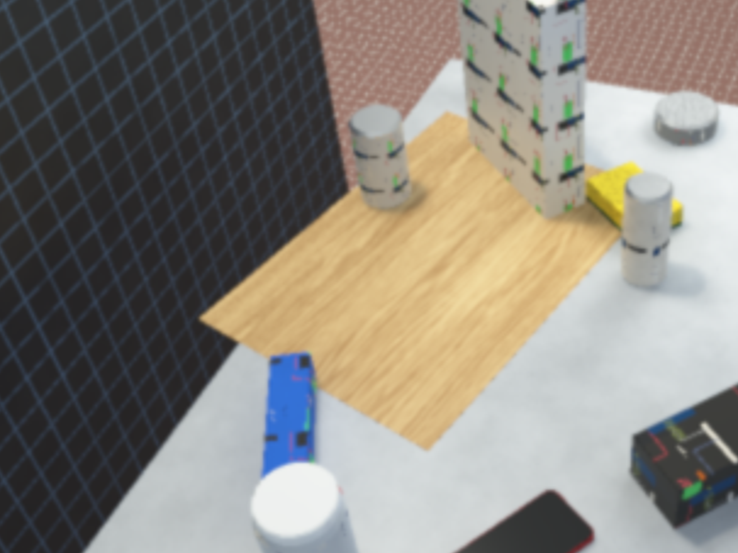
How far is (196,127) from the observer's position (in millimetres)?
1464

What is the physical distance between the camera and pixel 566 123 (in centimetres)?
122.4

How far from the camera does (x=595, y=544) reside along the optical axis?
3.221 feet

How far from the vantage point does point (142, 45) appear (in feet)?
4.341

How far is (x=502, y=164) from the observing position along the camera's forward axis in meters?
1.368

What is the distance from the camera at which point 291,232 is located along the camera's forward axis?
1771mm

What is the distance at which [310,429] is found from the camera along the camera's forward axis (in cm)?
109.4

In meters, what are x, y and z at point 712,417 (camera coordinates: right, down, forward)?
(0.325, 0.134, 0.988)

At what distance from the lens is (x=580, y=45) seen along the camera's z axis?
1.160 meters

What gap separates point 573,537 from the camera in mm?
981
